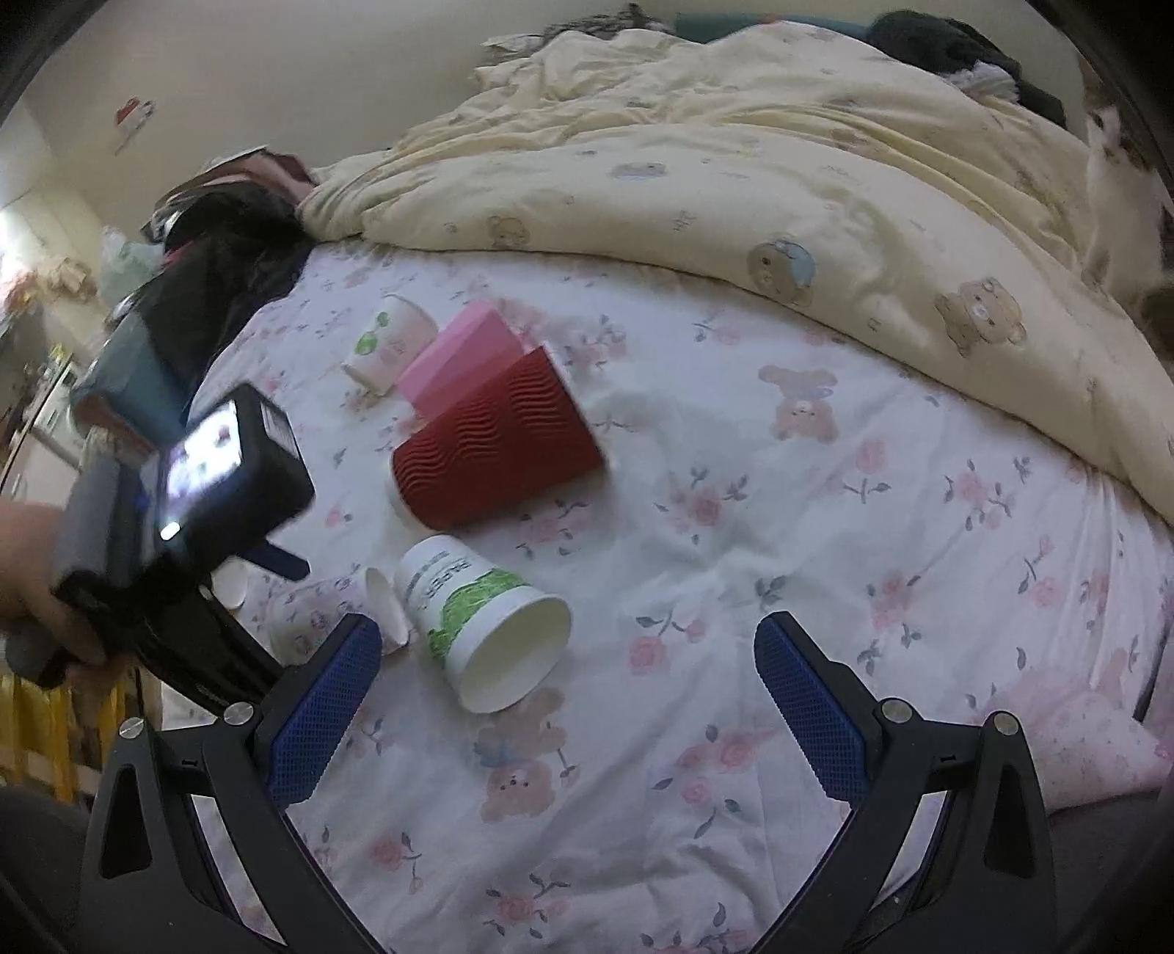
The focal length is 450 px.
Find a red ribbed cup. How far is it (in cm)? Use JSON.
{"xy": [515, 439], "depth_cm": 24.5}
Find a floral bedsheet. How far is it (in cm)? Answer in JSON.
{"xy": [642, 803], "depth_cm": 17.7}
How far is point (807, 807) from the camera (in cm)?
15.1
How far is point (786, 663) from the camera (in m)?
0.091
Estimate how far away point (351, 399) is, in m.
0.411
